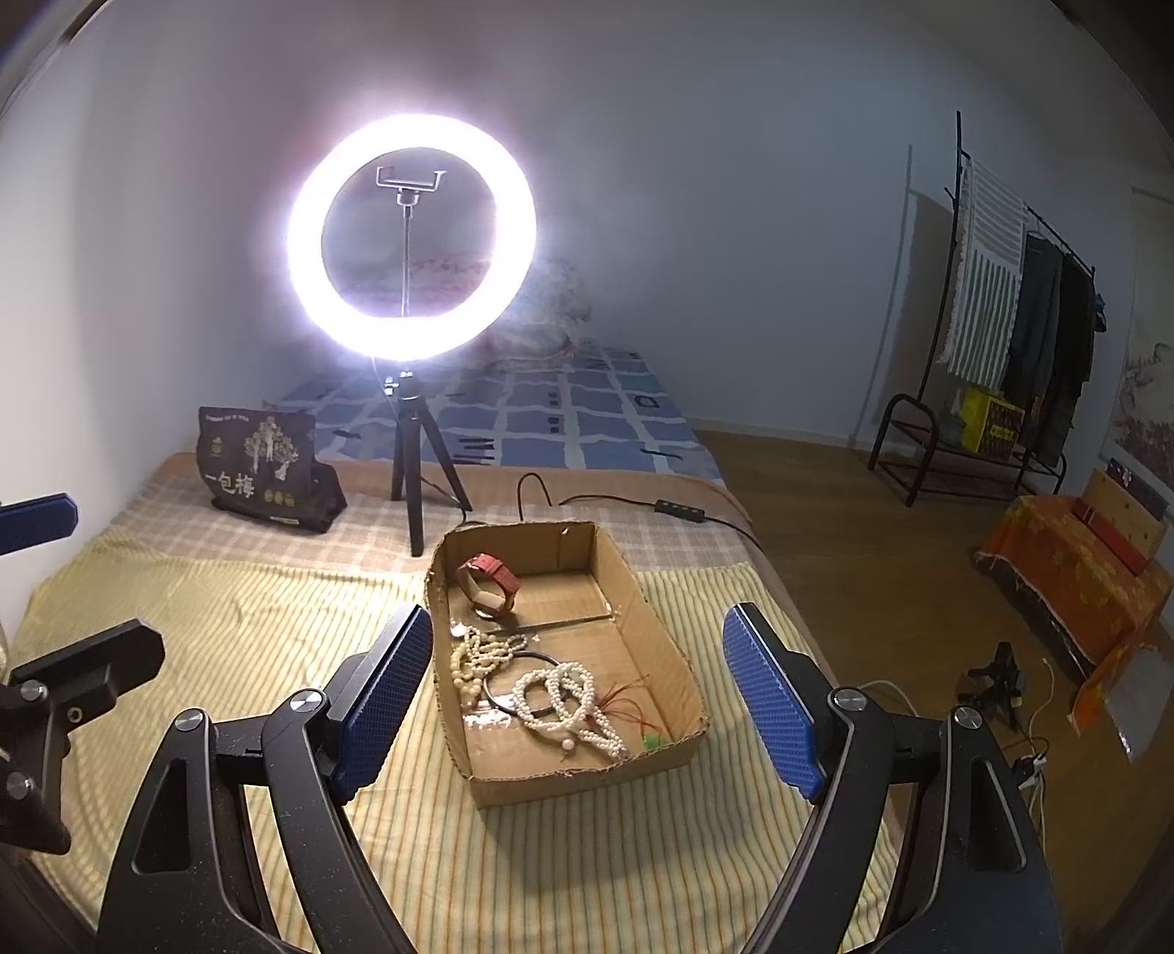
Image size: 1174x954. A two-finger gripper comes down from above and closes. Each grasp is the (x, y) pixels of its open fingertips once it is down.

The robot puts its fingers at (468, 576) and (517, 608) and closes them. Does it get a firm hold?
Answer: Yes

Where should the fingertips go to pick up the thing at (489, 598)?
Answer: [[453, 592], [531, 586]]

